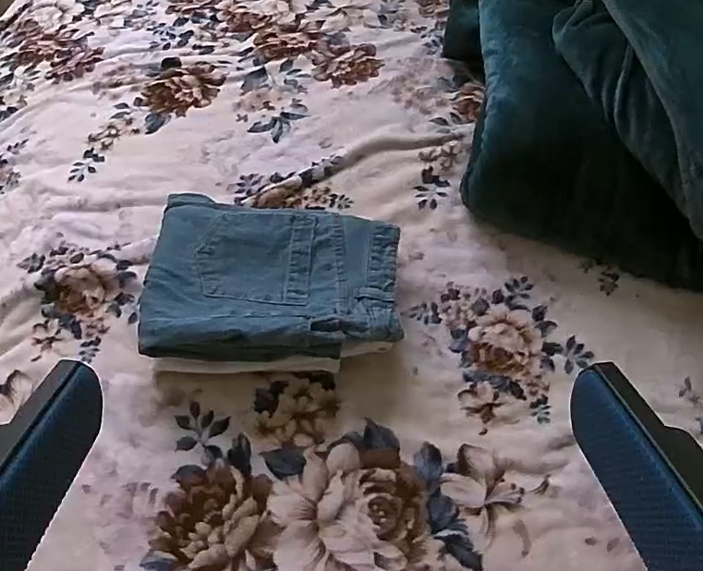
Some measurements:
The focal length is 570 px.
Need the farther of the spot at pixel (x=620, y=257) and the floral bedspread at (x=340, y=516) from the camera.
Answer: the spot at pixel (x=620, y=257)
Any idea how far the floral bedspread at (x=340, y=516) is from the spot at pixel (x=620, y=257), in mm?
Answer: roughly 614 mm
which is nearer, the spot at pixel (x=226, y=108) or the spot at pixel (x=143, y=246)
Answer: the spot at pixel (x=143, y=246)
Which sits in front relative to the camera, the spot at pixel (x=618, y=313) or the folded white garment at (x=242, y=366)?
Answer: the folded white garment at (x=242, y=366)
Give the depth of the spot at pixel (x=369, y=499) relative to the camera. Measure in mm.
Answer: roughly 683 mm
